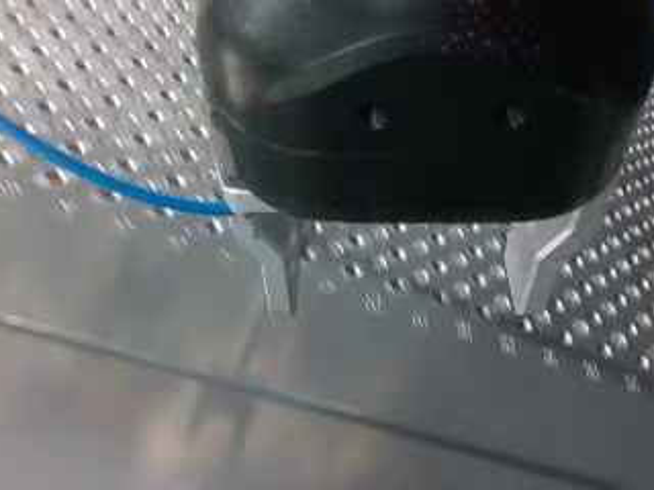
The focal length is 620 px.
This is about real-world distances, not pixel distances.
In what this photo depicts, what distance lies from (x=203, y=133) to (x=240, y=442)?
0.16 metres

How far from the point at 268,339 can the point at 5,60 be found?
18.1 centimetres

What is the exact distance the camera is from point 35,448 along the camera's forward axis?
6.63 inches

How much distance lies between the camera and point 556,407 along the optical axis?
0.24 meters

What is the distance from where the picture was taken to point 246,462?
18.4 centimetres

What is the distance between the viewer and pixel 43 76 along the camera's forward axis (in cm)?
28.7

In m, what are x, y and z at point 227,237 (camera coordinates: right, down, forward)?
(-0.039, -0.003, 0.250)

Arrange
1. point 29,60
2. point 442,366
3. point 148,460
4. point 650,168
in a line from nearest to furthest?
point 148,460
point 442,366
point 29,60
point 650,168

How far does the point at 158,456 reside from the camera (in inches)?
6.97

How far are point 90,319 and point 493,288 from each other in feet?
0.56

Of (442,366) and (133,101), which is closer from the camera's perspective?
(442,366)

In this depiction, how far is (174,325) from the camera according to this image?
0.21m

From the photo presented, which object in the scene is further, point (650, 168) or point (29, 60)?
point (650, 168)

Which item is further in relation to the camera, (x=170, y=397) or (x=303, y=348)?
(x=303, y=348)

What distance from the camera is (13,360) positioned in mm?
184

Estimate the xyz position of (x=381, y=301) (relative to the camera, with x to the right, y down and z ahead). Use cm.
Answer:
(2.2, 2.3, 25.1)

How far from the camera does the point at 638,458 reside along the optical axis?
0.769 feet

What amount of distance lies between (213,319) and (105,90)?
0.14m

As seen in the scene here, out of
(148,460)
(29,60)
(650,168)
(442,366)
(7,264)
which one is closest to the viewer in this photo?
(148,460)

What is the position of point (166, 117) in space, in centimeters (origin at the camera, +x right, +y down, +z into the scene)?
(-7.4, -5.9, 29.5)

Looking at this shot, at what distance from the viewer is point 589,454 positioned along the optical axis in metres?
0.23

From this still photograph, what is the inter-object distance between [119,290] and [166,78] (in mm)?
145

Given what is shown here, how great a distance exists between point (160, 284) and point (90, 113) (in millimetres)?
101
